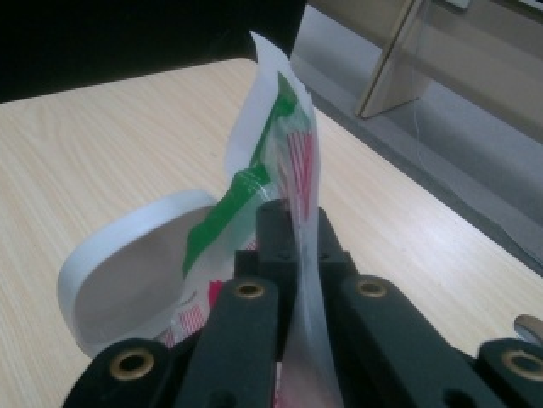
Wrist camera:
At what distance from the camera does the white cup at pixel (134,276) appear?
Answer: 0.138 meters
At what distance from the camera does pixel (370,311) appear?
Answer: 0.065 meters
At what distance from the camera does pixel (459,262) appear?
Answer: 0.409 meters
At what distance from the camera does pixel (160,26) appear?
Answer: 0.591 meters
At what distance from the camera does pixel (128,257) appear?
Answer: 0.124 meters
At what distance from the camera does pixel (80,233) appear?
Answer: 0.318 meters
